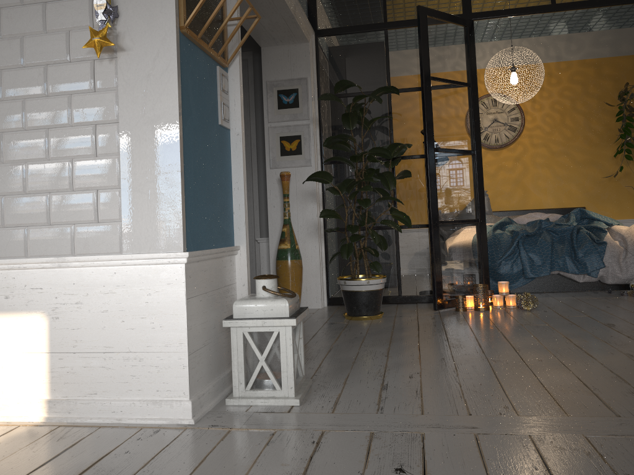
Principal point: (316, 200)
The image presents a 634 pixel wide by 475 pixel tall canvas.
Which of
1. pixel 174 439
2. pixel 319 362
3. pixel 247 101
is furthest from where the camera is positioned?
pixel 247 101

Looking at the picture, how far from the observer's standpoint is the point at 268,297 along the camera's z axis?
2.16 meters

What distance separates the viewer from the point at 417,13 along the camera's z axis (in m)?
4.17

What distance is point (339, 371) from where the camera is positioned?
2.50m

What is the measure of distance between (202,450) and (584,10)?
249 inches

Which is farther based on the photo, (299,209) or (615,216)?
(615,216)

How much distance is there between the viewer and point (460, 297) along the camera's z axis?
4010 millimetres

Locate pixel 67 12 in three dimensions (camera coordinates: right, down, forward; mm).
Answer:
(-929, -700, 2037)

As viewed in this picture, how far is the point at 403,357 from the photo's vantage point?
270cm

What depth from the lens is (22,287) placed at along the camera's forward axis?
80.7 inches

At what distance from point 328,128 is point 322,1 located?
1122mm

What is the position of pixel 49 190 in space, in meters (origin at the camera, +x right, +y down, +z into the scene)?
(-0.99, -0.04, 2.02)

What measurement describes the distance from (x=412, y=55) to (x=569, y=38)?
3429 mm

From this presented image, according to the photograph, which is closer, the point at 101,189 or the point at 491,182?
the point at 101,189

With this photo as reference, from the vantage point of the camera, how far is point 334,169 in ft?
15.4

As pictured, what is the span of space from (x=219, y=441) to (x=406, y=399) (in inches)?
28.3

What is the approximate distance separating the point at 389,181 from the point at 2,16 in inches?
110

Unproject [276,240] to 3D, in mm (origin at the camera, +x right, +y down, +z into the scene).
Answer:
(-340, 342, 4592)

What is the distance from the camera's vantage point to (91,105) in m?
2.00

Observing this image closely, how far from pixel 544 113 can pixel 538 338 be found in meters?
4.68

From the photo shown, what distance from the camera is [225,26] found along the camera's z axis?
248cm

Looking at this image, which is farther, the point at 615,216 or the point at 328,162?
the point at 615,216

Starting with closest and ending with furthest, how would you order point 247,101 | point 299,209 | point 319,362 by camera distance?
1. point 319,362
2. point 299,209
3. point 247,101
